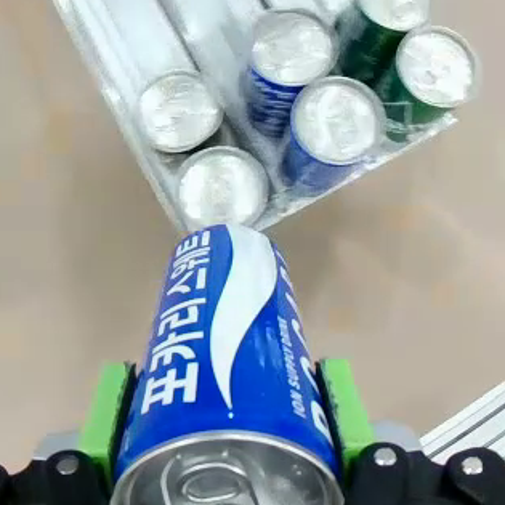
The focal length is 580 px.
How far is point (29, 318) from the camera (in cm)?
45.5
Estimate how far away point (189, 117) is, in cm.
33.9
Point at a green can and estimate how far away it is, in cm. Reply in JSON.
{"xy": [430, 77], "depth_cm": 32.3}
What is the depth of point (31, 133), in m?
0.47
